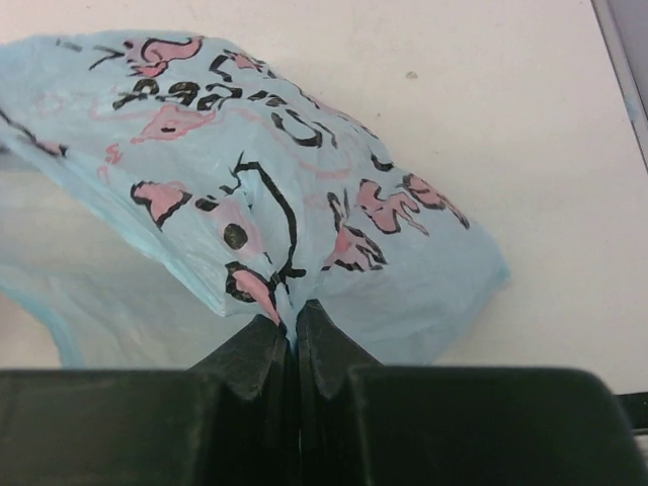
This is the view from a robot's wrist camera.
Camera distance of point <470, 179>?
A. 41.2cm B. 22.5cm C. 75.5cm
A
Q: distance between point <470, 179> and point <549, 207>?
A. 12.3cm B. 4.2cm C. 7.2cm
C
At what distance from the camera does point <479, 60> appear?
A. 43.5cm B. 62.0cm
A
